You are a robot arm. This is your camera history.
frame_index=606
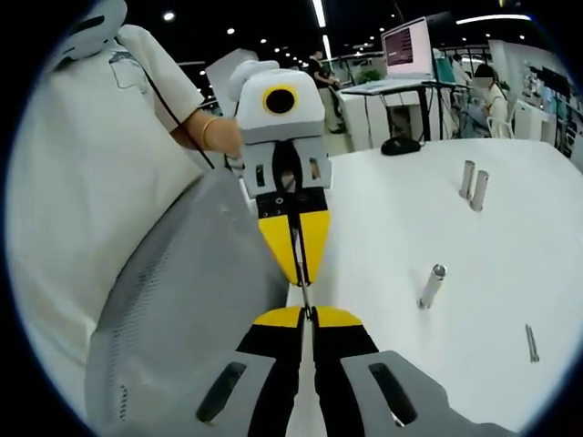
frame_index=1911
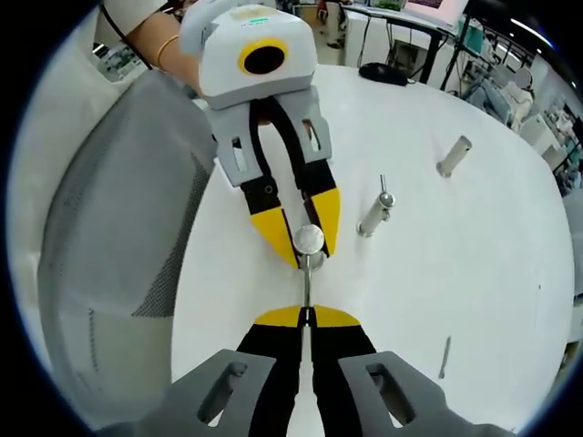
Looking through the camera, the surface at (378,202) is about 13.0 centimeters away.
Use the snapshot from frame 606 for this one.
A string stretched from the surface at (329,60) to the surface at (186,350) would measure 573.1 centimeters.
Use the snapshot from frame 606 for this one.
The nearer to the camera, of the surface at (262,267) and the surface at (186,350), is the surface at (186,350).
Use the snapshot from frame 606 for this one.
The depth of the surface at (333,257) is 25.3 centimeters.
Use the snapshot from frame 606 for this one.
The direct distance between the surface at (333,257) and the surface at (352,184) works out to 18.3 centimeters.
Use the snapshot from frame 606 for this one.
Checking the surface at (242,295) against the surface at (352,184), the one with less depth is the surface at (242,295).
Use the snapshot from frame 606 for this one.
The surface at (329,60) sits 372.6 centimeters from the camera.
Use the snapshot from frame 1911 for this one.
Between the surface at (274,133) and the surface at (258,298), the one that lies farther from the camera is the surface at (274,133).
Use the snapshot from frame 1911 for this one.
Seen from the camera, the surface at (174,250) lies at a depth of 21.1 centimeters.
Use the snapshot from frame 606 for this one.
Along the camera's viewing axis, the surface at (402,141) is 40.7 centimeters out.
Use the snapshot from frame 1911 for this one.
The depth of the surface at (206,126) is 22.3 centimeters.
